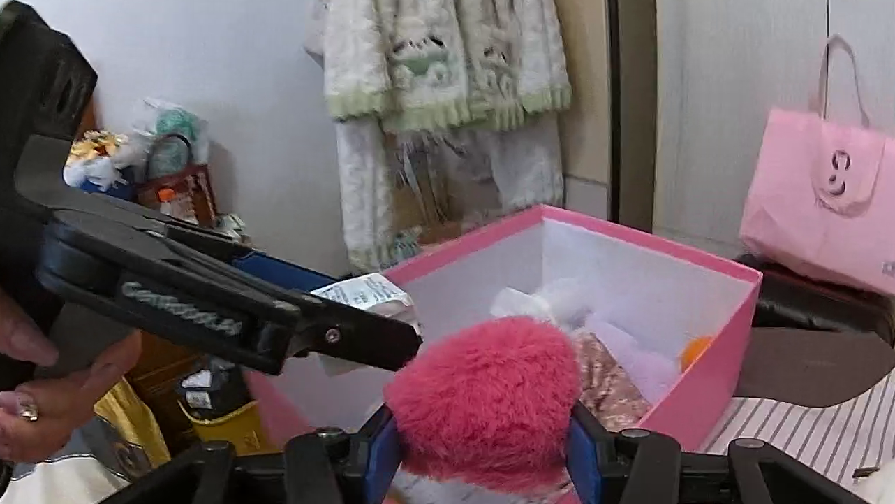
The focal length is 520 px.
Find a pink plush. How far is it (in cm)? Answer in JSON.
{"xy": [482, 407], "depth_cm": 12.5}
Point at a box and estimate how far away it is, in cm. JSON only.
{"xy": [668, 294], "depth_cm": 38.6}
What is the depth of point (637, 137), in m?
1.26
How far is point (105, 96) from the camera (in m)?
1.07
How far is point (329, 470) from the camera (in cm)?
8.4
